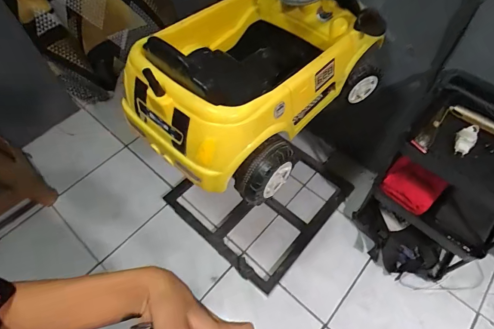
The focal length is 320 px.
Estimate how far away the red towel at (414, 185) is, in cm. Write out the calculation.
Endpoints: (389, 169), (435, 202)
Real size ~ 18.5 cm
Size in pixels = sqrt((435 - 389)**2 + (202 - 169)**2) = 57 px
Depth = focal length * real size / size in pixels = 320 * 18.5 / 57 = 103.9 cm
